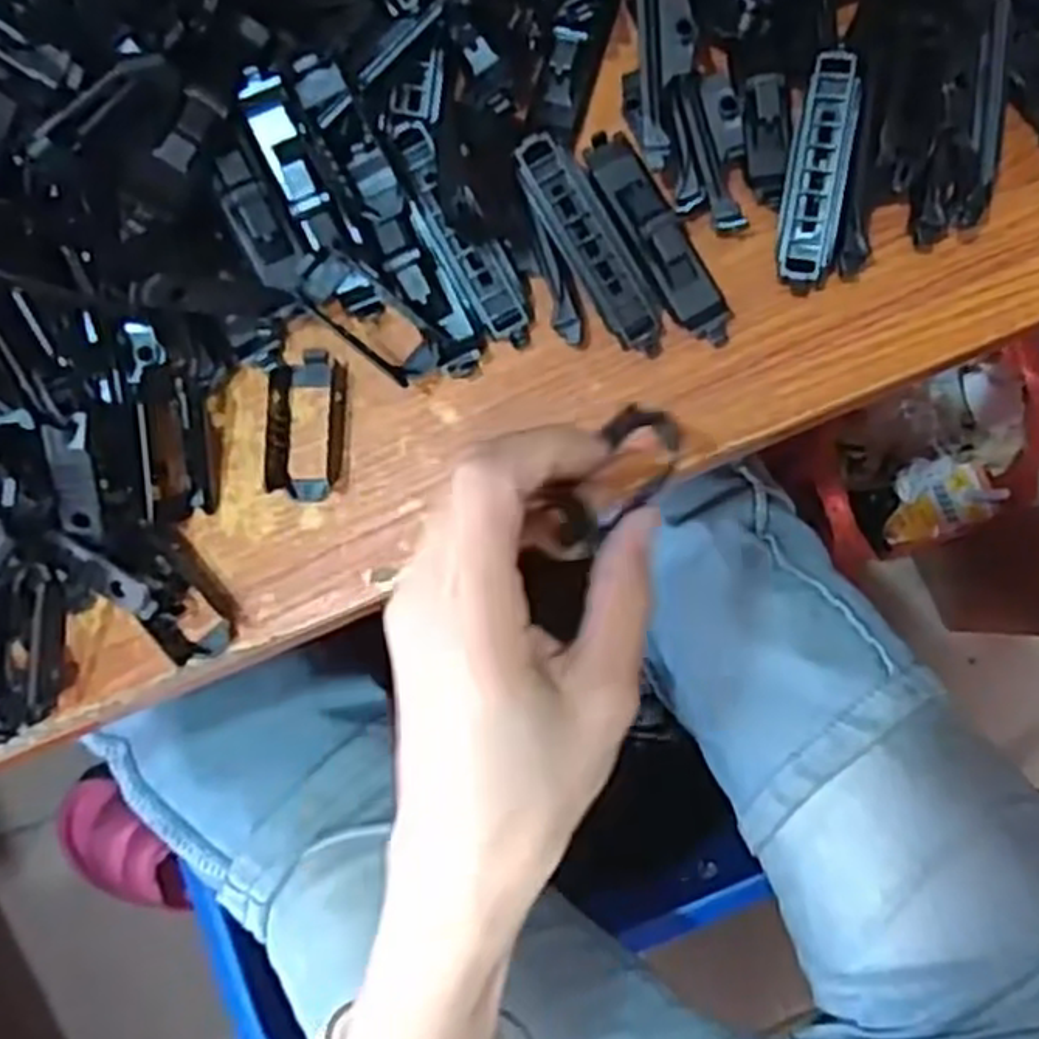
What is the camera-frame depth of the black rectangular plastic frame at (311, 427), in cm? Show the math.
Opposite edges: (312, 351), (303, 504)
True size across the view ~ 5.2 cm
Size in pixels = sqrt((312 - 303)**2 + (504 - 351)**2) = 153 px
Focal length ~ 980 px
Depth = focal length * true size / size in pixels = 980 * 5.2 / 153 = 33.3 cm
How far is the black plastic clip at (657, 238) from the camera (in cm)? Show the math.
Opposite edges: (598, 136), (718, 344)
True size across the view ~ 8.2 cm
Size in pixels = sqrt((718 - 598)**2 + (344 - 136)**2) = 240 px
Depth = focal length * true size / size in pixels = 980 * 8.2 / 240 = 33.5 cm
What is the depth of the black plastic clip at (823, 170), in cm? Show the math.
Opposite edges: (840, 49), (800, 292)
True size across the view ~ 8.4 cm
Size in pixels = sqrt((840 - 800)**2 + (292 - 49)**2) = 246 px
Depth = focal length * true size / size in pixels = 980 * 8.4 / 246 = 33.5 cm
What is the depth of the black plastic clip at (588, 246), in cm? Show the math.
Opposite edges: (526, 138), (655, 355)
True size across the view ~ 8.5 cm
Size in pixels = sqrt((655 - 526)**2 + (355 - 138)**2) = 252 px
Depth = focal length * true size / size in pixels = 980 * 8.5 / 252 = 33.1 cm
